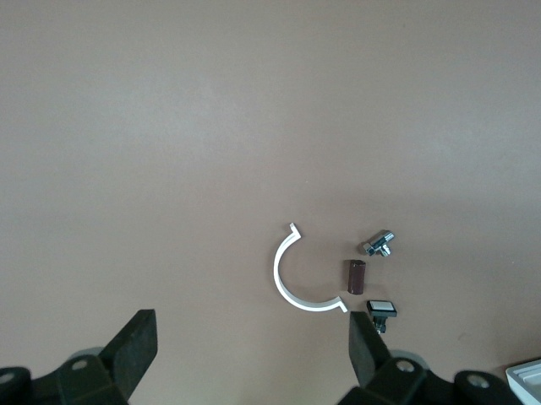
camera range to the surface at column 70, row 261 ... 25.8 in
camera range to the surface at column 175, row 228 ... 25.1 in
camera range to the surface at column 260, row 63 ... 23.0 in
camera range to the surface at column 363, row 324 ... 5.2 in
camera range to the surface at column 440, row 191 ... 24.0 in
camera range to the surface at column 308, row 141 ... 23.8 in
